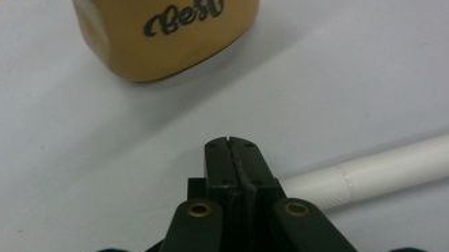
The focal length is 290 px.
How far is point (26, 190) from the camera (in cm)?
12.7
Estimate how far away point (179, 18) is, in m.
0.107
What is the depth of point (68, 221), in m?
0.117
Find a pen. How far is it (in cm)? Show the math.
Position in the image: (406, 165)
Opposite edges: (386, 152), (396, 189)
Size in the image = sqrt((396 - 386)**2 + (189 - 152)**2) = 38 px
Actual size ~ 1.2 cm
Distance = focal length * actual size / size in the image = 290 * 1.2 / 38 = 9.2 cm
